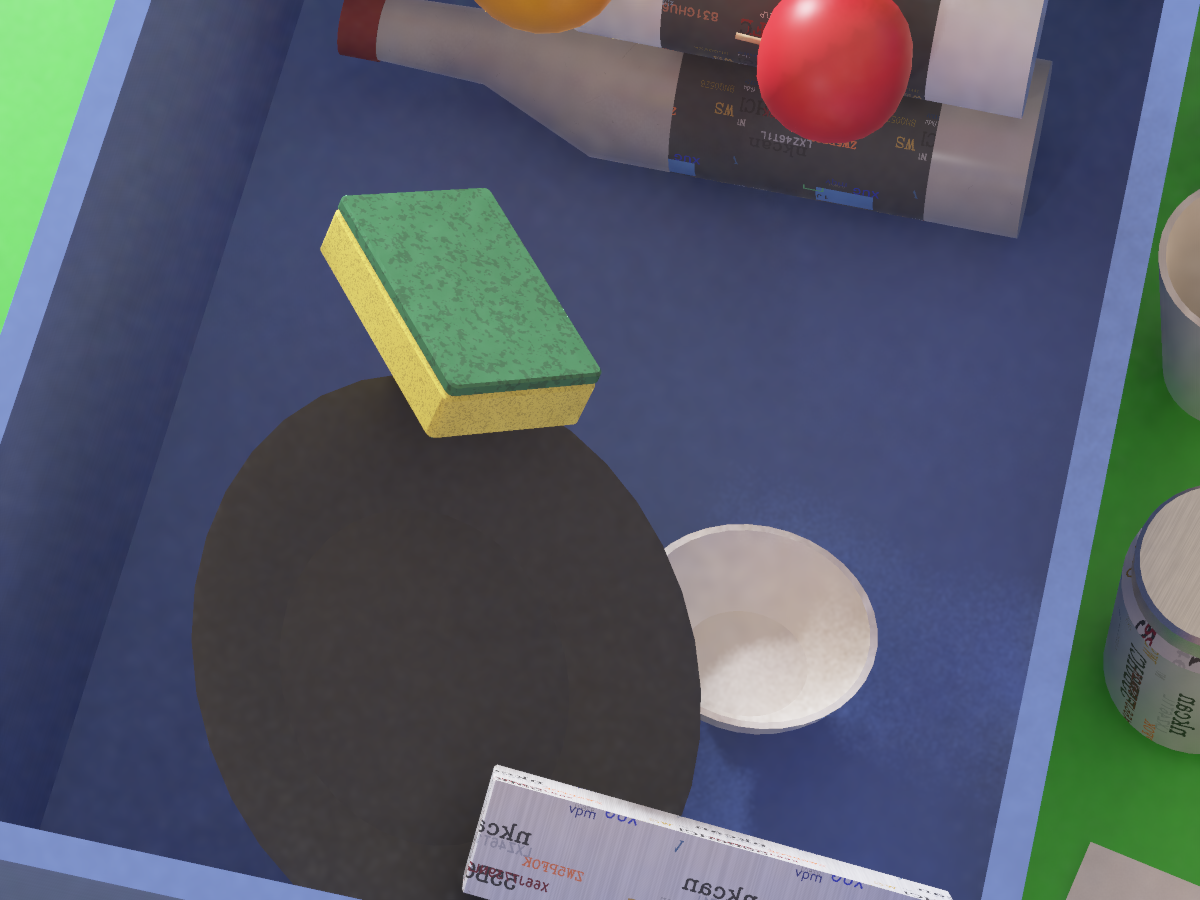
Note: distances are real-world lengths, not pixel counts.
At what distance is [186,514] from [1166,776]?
41.6 cm

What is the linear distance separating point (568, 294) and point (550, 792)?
1.044 feet

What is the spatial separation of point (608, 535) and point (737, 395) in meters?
0.158

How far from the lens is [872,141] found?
162.4 centimetres

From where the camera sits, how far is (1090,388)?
1399 mm

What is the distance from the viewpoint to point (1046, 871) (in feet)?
5.085

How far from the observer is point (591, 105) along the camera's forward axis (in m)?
1.642

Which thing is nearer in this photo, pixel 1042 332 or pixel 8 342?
pixel 8 342

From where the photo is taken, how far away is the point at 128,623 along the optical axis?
160.5cm

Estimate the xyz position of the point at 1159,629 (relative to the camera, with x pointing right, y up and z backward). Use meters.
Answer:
(0.213, -0.068, -1.492)

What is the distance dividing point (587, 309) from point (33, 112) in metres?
0.265

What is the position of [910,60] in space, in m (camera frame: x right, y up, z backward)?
(0.121, 0.152, -1.530)

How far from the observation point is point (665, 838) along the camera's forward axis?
140.9 cm

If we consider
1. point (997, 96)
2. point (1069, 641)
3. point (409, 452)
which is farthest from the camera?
point (997, 96)

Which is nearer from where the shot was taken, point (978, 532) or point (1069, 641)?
point (1069, 641)

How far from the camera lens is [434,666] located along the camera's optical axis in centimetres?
146.5

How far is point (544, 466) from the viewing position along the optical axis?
1499mm
